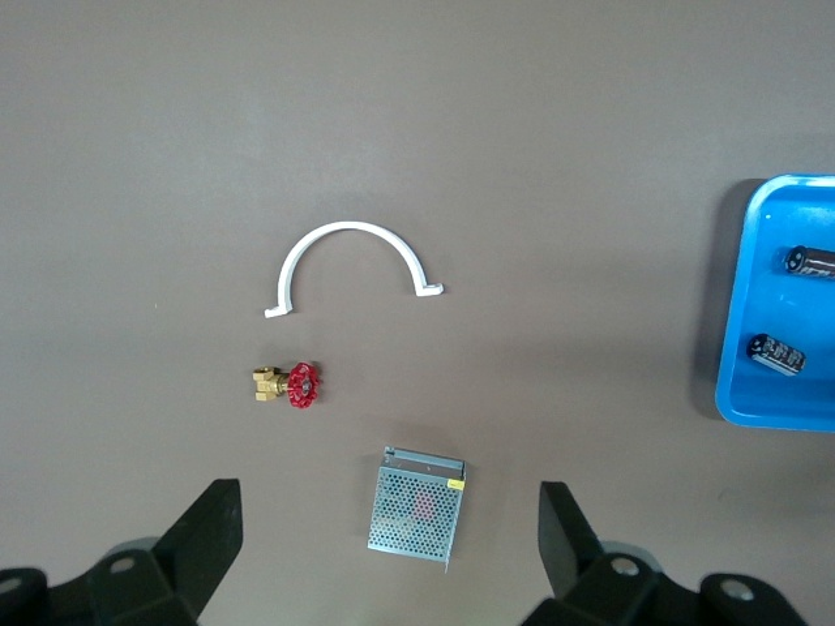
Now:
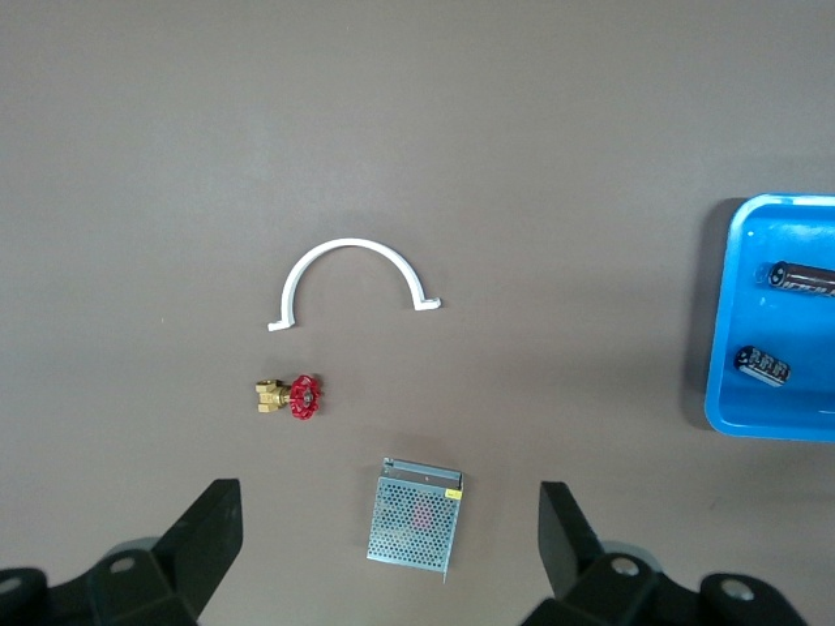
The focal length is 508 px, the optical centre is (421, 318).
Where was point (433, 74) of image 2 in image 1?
[436, 47]
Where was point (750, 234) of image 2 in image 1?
[768, 217]
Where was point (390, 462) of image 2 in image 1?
[391, 451]
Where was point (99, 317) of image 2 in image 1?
[91, 303]
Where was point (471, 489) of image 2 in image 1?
[474, 479]
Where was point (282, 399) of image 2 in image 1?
[280, 387]
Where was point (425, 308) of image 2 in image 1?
[427, 294]
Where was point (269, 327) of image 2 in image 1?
[265, 314]
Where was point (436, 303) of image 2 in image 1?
[438, 288]
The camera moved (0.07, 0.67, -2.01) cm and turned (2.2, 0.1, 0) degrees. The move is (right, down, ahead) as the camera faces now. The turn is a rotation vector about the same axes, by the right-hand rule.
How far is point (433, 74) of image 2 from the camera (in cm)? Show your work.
Same point in image 1: (436, 47)
Lens distortion: small
Corrected for the turn = (436, 47) rotated by (-2.2, -0.1, 0) degrees = (435, 72)
Disparity in x = 435 - 433 = 2 px, too small to triangulate
Depth ≈ 54.6 cm
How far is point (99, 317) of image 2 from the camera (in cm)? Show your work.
Same point in image 1: (91, 303)
Lens distortion: small
Corrected for the turn = (91, 303) rotated by (-2.2, -0.1, 0) degrees = (90, 323)
Disparity in x = 90 - 99 = -9 px, too small to triangulate
Depth ≈ 62.2 cm
